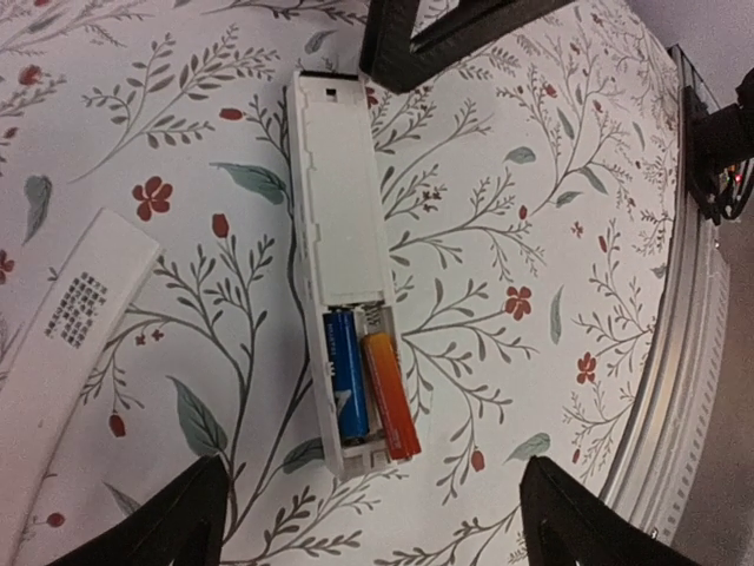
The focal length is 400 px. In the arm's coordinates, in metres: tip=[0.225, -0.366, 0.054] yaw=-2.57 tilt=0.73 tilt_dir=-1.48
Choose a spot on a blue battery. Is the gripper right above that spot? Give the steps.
Blue battery: at (344, 350)
Going straight down, the gripper lands at: (337, 457)
Error right in the image ≈ 0.002 m
Error up in the image ≈ 0.035 m
Image right, in the arm's axes = (cos(yaw), sin(yaw)) = (cos(-2.57), sin(-2.57)) = (-0.841, -0.541)
Image up, in the arm's axes = (-sin(yaw), cos(yaw)) = (0.541, -0.841)
Move = error right * image right + error up * image up = 0.002 * (-0.841, -0.541) + 0.035 * (0.541, -0.841) = (0.017, -0.031) m
Target = tip + move = (0.225, -0.366) + (0.017, -0.031) = (0.242, -0.397) m
Length of the move = sqrt(0.017^2 + (-0.031)^2) = 0.035 m
Lined up (within 0.02 m)? 0.035 >= 0.02, so no
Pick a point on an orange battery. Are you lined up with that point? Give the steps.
Orange battery: at (398, 427)
Going straight down, the gripper lands at: (337, 457)
Error right in the image ≈ 0.018 m
Error up in the image ≈ 0.011 m
Image right, in the arm's axes = (cos(yaw), sin(yaw)) = (cos(-2.57), sin(-2.57)) = (-0.841, -0.541)
Image up, in the arm's axes = (-sin(yaw), cos(yaw)) = (0.541, -0.841)
Move = error right * image right + error up * image up = 0.018 * (-0.841, -0.541) + 0.011 * (0.541, -0.841) = (-0.009, -0.019) m
Target = tip + move = (0.225, -0.366) + (-0.009, -0.019) = (0.216, -0.385) m
Length of the move = sqrt((-0.009)^2 + (-0.019)^2) = 0.021 m
Lined up (within 0.02 m)? 0.021 >= 0.02, so no
